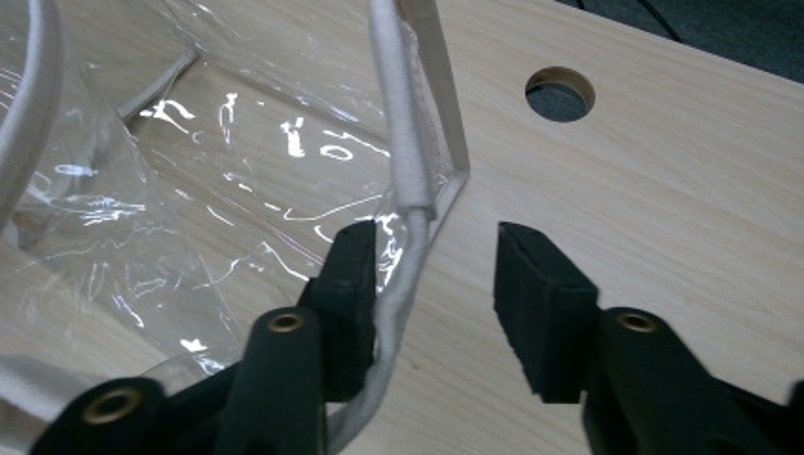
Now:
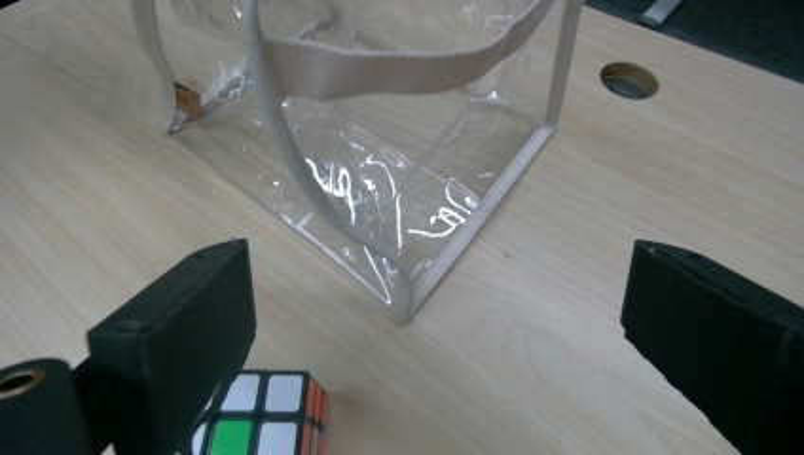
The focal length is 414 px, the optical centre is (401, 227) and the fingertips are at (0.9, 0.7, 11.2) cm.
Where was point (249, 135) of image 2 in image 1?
[110, 243]
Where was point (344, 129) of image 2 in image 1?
[213, 203]
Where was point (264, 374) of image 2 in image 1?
out of view
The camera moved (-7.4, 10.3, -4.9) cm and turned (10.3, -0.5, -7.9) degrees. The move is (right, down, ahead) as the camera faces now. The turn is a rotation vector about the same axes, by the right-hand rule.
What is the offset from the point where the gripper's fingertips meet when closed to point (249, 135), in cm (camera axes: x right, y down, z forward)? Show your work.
Same point in image 1: (110, 243)
Lens distortion: small
With the camera's turn undone = (110, 243) rotated by (-10.3, 0.5, 7.9) degrees = (107, 277)
Disparity in x = 107 − 249 = -142 px
Pixels from centre = 107 − 401 = -294 px
Depth = (focal length × move right − pixels from centre × move ahead) ÷ disparity = (414 × (-7.4) − (-294) × (-4.9)) ÷ (-142) = (-3063.6 − 1440.6) ÷ (-142) = -4504.2 ÷ (-142) = 31.7 cm
Right of the camera = (x − centre x) × depth ÷ focal length = (249 − 401) × 31.7 ÷ 414 = -11.6 cm
Down from the camera = (y − centre y) × depth ÷ focal length = (135 − 227) × 31.7 ÷ 414 = -7.0 cm
Offset = (right, down, depth) − fingertips = (-11.6, -7.0, 31.7) − (0.9, 0.7, 11.2) = (-12.5, -7.7, 20.5) cm
Would closing now pinch that exact spot? no
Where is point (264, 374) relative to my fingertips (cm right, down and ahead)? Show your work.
Same point in image 1: out of view, so can't triangulate
Depth ≈ 17.7 cm
Right of the camera = (x − centre x) × depth ÷ focal length = (264 − 401) × 17.7 ÷ 414 = -5.9 cm
Down from the camera = (y − centre y) × depth ÷ focal length = (374 − 227) × 17.7 ÷ 414 = 6.3 cm
Offset = (right, down, depth) − fingertips = (-5.9, 6.3, 17.7) − (0.9, 0.7, 11.2) = (-6.8, 5.6, 6.5) cm
Would closing now pinch that exact spot? no
